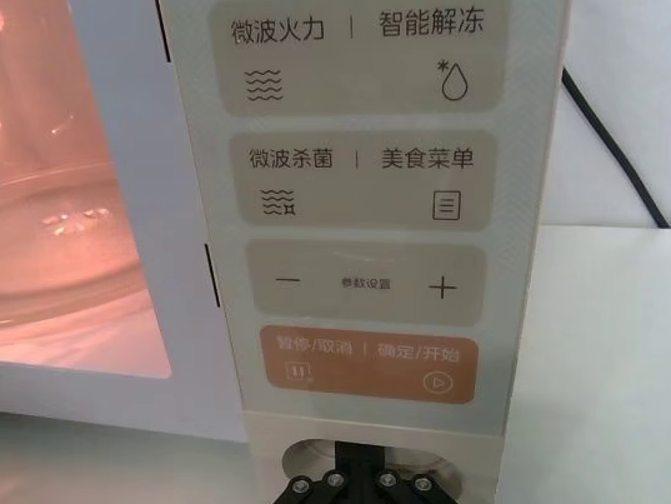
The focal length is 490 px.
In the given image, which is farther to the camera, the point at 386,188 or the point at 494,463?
the point at 494,463

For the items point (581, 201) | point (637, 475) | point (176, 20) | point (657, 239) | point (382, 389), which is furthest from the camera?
point (581, 201)

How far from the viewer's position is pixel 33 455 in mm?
225

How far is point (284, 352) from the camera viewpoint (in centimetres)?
13.9

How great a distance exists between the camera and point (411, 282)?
0.394ft

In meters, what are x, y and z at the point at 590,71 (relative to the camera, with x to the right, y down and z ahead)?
(0.182, -0.128, 0.352)

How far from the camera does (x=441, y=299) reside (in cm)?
12.1

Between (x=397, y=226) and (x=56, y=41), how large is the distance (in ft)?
1.43

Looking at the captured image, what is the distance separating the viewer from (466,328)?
12.3 cm

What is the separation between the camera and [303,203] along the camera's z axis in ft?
0.38

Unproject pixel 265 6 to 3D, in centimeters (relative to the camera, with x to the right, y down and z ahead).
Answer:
(-1.4, -4.8, 9.7)

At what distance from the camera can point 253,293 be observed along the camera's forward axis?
0.429ft

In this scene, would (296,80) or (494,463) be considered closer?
(296,80)

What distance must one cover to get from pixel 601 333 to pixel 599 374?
1.48 inches

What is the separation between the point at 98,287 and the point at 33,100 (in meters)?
0.29

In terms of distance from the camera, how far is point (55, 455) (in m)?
0.23

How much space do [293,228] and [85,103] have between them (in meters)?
0.42

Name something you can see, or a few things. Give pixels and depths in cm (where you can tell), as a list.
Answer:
- orange key [367,367]: 13.5 cm
- black cable [612,146]
- button [309,369]: 14.0 cm
